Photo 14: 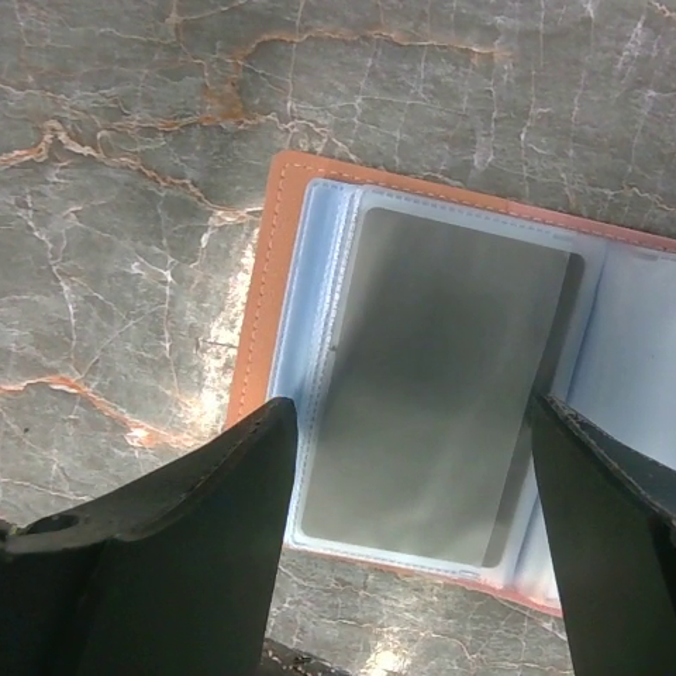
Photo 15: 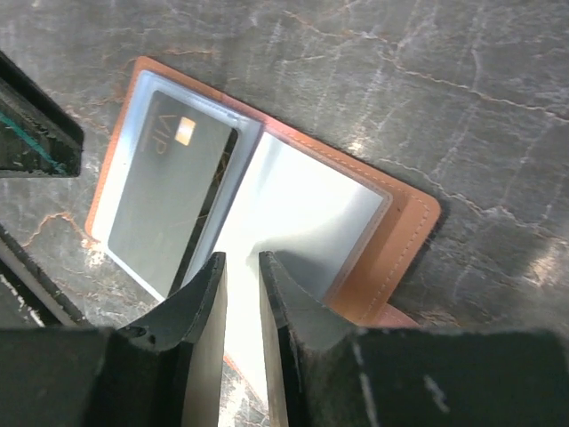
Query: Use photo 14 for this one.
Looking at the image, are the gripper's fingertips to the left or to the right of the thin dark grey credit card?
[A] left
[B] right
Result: [A] left
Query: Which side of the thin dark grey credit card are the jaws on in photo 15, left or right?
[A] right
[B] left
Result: [A] right
